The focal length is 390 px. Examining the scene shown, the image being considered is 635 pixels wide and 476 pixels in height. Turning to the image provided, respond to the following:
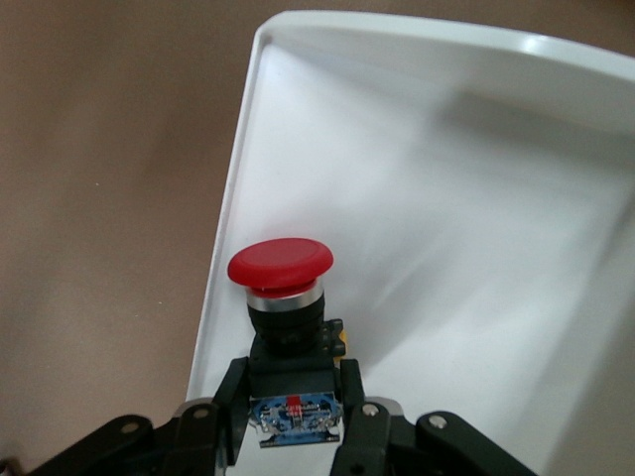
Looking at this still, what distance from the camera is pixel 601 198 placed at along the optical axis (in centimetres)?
15.6

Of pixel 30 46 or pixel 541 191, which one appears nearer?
pixel 541 191

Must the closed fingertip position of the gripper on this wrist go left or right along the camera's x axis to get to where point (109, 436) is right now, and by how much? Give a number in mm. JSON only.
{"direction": "left", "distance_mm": 46}

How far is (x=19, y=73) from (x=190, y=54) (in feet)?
0.417

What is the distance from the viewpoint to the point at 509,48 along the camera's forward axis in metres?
0.091

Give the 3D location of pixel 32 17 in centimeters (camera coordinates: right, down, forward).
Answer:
(-20.4, -15.8, 27.1)

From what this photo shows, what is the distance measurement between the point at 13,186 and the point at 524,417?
385 mm

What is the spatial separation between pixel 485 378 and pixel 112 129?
0.993 ft

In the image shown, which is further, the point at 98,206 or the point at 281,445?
the point at 98,206

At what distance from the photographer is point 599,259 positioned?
16.3cm

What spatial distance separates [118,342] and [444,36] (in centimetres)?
35.5

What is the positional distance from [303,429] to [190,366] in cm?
23.3

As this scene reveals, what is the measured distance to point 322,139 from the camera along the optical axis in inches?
5.68

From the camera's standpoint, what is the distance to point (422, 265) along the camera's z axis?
160mm

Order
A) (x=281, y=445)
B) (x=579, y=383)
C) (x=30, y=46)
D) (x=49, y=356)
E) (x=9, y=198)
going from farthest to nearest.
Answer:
(x=49, y=356), (x=9, y=198), (x=30, y=46), (x=579, y=383), (x=281, y=445)

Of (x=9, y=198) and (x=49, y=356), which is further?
(x=49, y=356)

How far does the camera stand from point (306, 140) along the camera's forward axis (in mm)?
144

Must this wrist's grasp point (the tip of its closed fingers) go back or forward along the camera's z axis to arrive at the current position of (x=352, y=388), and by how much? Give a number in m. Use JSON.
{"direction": "back", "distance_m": 0.031}

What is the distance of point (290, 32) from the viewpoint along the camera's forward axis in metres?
0.122

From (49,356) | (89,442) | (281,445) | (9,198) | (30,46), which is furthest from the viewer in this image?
(49,356)

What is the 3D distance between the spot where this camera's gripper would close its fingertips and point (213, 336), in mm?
40

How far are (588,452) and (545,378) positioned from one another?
3.6 centimetres

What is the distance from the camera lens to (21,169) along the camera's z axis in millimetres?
300

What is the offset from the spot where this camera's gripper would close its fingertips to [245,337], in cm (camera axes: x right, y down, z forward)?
(-2.1, -1.7, 0.3)

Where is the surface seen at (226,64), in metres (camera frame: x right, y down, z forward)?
(-0.068, -0.129, 0.281)

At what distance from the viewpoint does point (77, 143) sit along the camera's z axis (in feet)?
0.967

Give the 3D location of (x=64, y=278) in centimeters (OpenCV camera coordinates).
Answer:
(-21.8, 3.3, 32.5)
